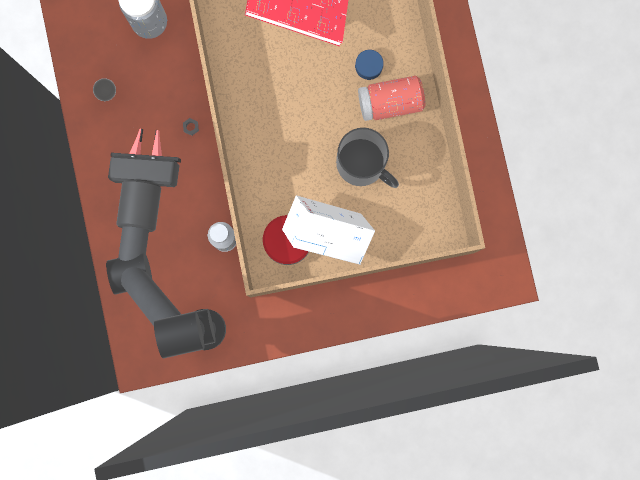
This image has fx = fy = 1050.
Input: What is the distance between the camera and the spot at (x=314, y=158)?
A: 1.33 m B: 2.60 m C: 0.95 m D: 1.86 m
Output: D
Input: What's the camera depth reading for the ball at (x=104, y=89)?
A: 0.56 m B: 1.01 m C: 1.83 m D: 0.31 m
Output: C
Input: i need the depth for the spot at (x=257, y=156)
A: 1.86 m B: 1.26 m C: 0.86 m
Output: A
